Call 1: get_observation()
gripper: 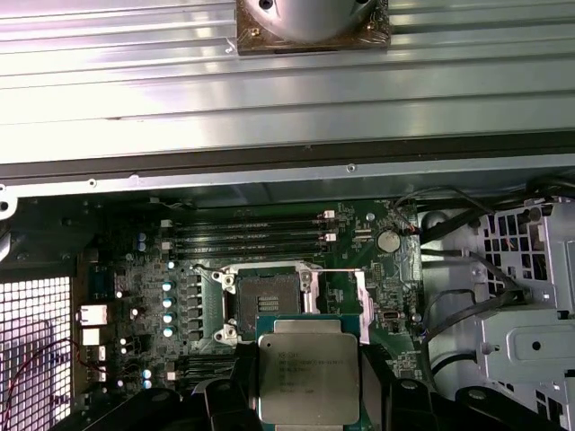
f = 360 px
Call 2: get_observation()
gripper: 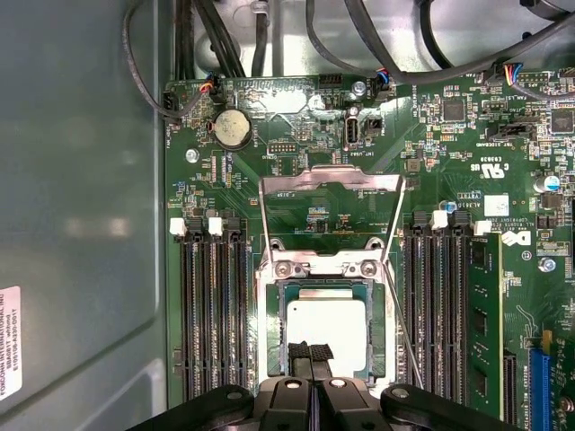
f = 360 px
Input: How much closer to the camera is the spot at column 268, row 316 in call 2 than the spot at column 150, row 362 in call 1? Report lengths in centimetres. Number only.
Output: 13
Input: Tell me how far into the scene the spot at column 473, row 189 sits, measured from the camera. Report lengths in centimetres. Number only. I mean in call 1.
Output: 32
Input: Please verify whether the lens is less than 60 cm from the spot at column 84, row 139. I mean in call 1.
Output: Yes
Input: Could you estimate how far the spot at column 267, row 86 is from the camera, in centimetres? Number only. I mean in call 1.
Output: 37
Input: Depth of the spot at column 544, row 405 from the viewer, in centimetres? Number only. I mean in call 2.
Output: 18
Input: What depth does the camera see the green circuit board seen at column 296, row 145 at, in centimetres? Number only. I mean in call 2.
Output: 20
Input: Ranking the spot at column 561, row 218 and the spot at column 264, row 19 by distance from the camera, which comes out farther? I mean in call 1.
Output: spot at column 264, row 19
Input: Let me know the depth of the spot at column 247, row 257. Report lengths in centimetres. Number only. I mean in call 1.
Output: 33
